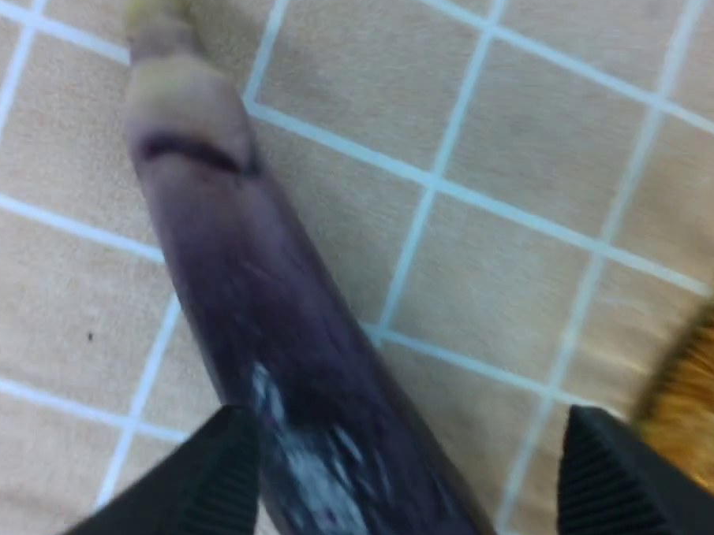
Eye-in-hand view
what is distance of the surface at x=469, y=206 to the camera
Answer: About 191 mm
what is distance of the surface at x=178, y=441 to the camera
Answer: About 184 mm
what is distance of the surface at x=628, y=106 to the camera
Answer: About 195 mm
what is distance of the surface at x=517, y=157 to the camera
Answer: About 192 mm
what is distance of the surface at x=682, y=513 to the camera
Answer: About 80 mm
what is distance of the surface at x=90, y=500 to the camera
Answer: About 181 mm
